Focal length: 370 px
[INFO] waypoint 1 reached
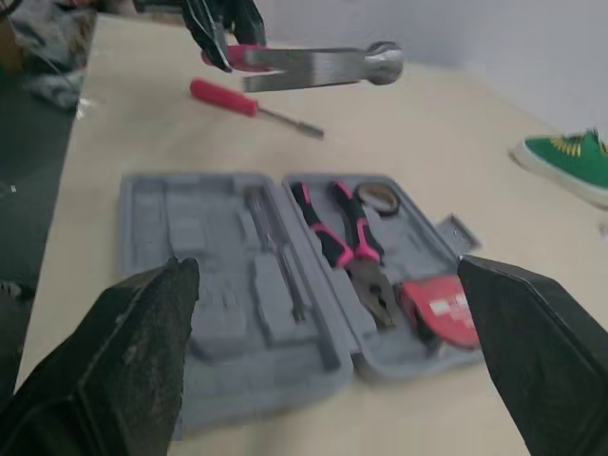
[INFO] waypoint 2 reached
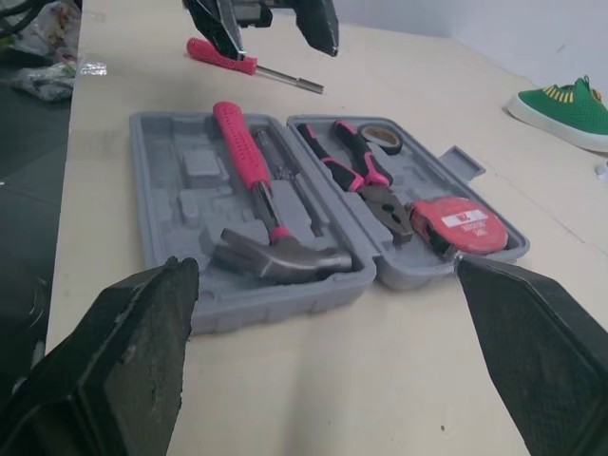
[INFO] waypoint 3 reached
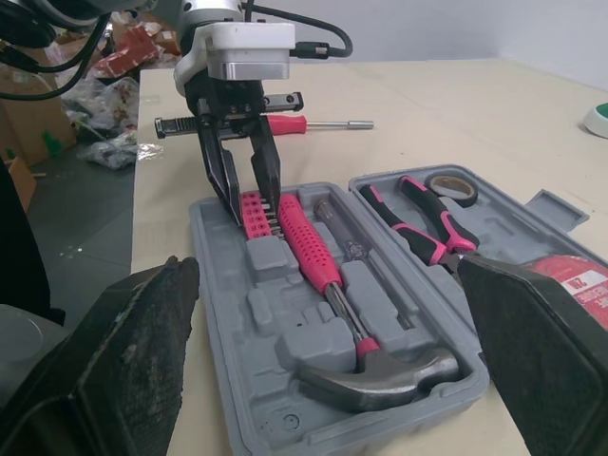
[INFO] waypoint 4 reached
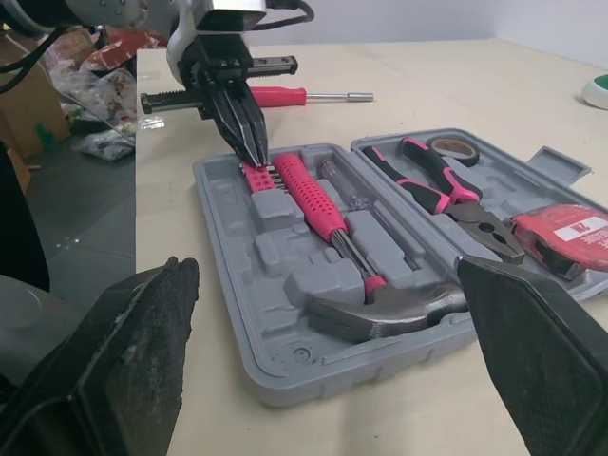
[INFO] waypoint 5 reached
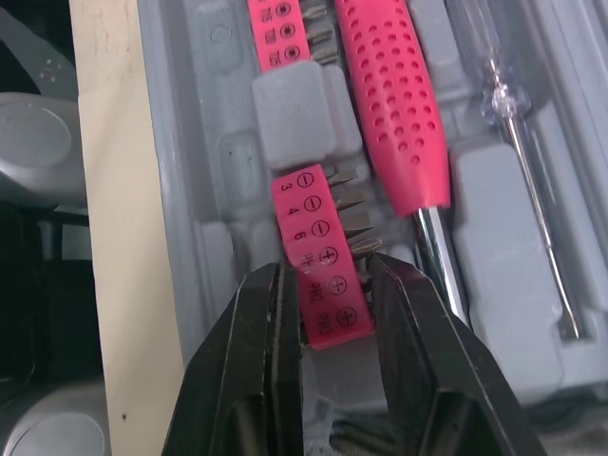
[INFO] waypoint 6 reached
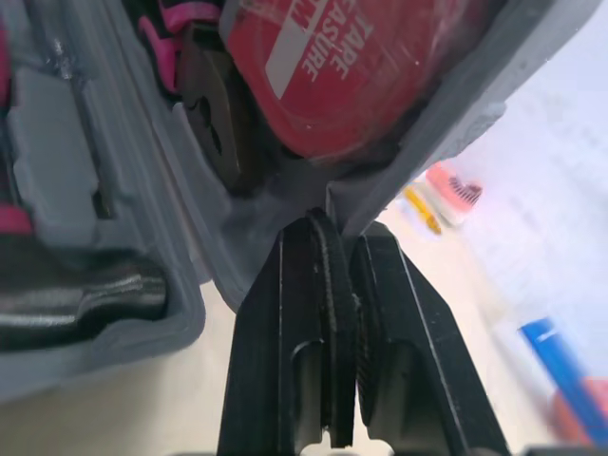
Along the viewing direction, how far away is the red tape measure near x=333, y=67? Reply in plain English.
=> Somewhere near 0.074m.
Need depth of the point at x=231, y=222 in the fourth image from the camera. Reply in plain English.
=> About 0.236m from the camera.
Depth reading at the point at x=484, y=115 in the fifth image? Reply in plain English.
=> Approximately 0.106m.
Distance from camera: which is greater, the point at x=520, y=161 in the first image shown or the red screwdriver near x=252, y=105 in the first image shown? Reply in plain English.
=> Probably the point at x=520, y=161 in the first image shown.
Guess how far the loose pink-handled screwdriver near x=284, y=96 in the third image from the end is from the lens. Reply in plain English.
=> 0.433m or so.
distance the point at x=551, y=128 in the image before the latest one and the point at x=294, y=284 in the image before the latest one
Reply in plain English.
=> The distance is about 0.079m.
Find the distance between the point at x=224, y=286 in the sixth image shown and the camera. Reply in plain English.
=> 0.110m, roughly.
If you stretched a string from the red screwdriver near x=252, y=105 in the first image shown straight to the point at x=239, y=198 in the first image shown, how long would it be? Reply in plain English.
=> ~0.181m
